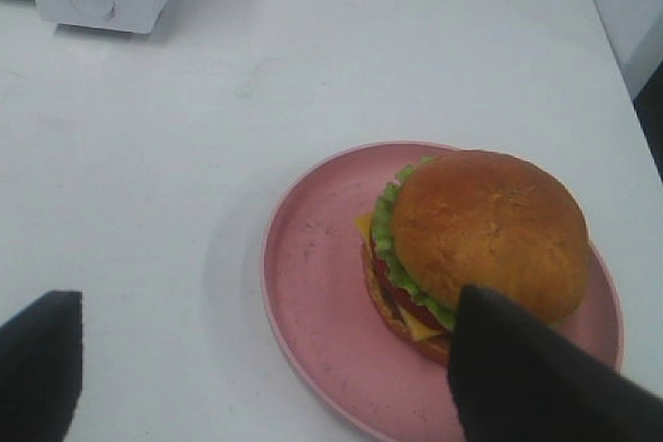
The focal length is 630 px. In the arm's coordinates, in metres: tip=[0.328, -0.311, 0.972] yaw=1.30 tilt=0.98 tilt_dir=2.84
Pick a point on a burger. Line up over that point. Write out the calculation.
Burger: at (483, 239)
Where the gripper would land: below the picture
Offset right in the picture ≈ 0.115 m
Offset up in the picture ≈ 0.104 m
Picture right, in the arm's axes = (cos(yaw), sin(yaw)) = (cos(1.30), sin(1.30)) = (0.267, 0.964)
Picture up, in the arm's axes = (-sin(yaw), cos(yaw)) = (-0.964, 0.267)
Move = offset right × picture right + offset up × picture up = 0.115 × (0.267, 0.964) + 0.104 × (-0.964, 0.267) = (-0.070, 0.139) m
Target = tip + move = (0.328, -0.311) + (-0.070, 0.139) = (0.258, -0.172) m
Distance to move = √((-0.070)² + 0.139²) = 0.156 m
Already lined up (within 0.02 m)? 0.156 ≥ 0.02, so no
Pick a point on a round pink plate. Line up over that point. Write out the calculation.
Round pink plate: at (318, 269)
Where the gripper would land: below the picture
Offset right in the picture ≈ 0.051 m
Offset up in the picture ≈ 0.130 m
Picture right, in the arm's axes = (cos(yaw), sin(yaw)) = (cos(1.30), sin(1.30)) = (0.267, 0.964)
Picture up, in the arm's axes = (-sin(yaw), cos(yaw)) = (-0.964, 0.267)
Move = offset right × picture right + offset up × picture up = 0.051 × (0.267, 0.964) + 0.130 × (-0.964, 0.267) = (-0.112, 0.084) m
Target = tip + move = (0.328, -0.311) + (-0.112, 0.084) = (0.216, -0.227) m
Distance to move = √((-0.112)² + 0.084²) = 0.140 m
Already lined up (within 0.02 m)? 0.140 ≥ 0.02, so no
